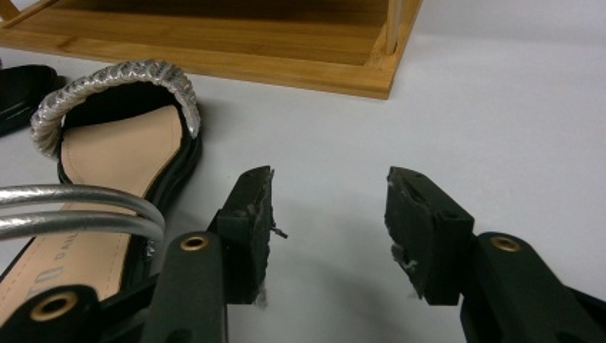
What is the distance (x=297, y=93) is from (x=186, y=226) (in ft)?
0.375

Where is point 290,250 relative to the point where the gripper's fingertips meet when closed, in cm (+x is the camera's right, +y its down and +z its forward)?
(-1.4, 2.8, 3.3)

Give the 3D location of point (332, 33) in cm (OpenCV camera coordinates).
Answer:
(2.5, -11.2, 25.0)

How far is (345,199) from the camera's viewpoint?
15.8cm

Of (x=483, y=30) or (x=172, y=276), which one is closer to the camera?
(x=172, y=276)

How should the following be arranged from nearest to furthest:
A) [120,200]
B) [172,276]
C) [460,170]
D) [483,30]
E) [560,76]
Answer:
[172,276], [120,200], [460,170], [560,76], [483,30]

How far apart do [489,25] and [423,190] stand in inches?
8.66

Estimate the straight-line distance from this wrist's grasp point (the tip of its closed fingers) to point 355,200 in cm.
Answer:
4.8

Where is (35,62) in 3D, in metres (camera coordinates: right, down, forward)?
(-0.266, -0.110, 0.308)

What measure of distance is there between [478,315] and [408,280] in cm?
6.7

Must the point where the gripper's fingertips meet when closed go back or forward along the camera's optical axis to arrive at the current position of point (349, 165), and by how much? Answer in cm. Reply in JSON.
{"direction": "forward", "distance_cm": 5.8}

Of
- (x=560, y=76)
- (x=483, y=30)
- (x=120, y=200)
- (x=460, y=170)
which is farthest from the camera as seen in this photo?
(x=483, y=30)

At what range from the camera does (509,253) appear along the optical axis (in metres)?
0.063

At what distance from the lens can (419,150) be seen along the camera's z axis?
0.557 ft

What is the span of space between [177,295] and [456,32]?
26.0cm

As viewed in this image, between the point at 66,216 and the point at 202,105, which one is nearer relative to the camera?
the point at 66,216

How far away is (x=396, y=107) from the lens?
0.633 feet

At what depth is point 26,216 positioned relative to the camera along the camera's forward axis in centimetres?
7.1

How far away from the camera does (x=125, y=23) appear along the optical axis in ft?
1.062

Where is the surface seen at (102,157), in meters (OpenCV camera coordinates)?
(-0.116, -0.008, 0.179)

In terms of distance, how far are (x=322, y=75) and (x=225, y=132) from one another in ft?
0.247

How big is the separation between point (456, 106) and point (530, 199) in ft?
0.226

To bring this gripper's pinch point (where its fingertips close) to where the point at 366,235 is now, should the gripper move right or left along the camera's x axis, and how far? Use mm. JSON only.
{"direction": "right", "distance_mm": 21}

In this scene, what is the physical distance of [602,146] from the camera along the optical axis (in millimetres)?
155

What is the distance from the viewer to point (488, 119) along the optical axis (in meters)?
0.177

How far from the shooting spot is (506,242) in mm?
67

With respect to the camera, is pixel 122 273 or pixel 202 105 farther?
pixel 202 105
